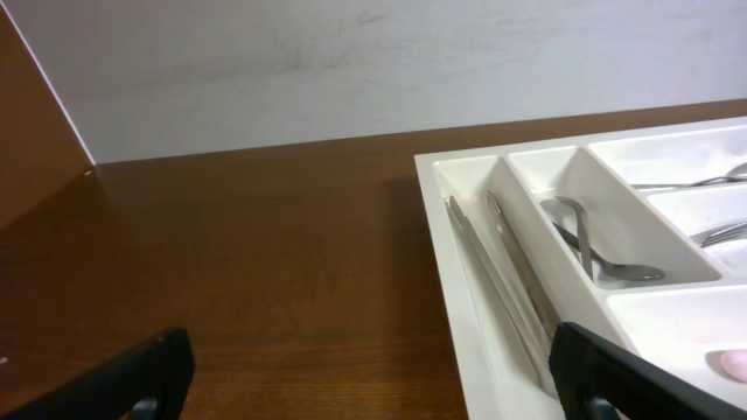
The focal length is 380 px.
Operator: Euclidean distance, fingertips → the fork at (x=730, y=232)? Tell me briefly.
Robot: It measures 0.373 m.
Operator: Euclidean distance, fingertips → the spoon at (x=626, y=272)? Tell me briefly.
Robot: It measures 0.292 m.
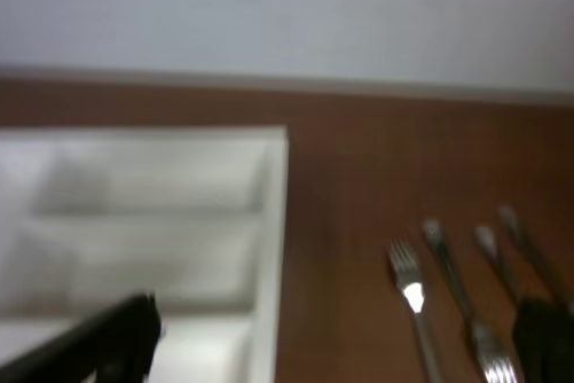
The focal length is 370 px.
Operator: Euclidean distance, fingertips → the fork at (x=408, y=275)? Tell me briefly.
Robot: It measures 0.316 m.
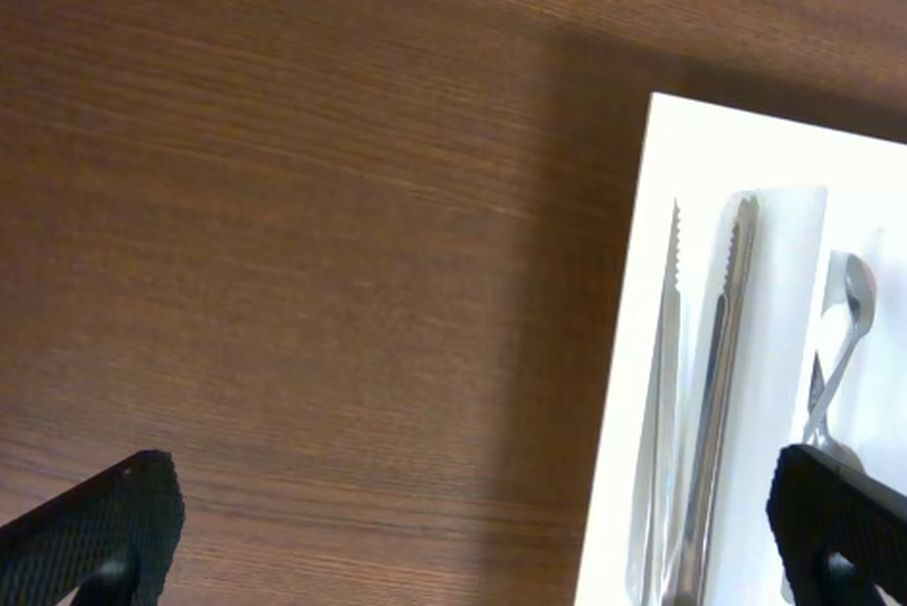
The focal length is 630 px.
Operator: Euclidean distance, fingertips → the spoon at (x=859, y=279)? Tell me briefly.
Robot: It measures 0.319 m.
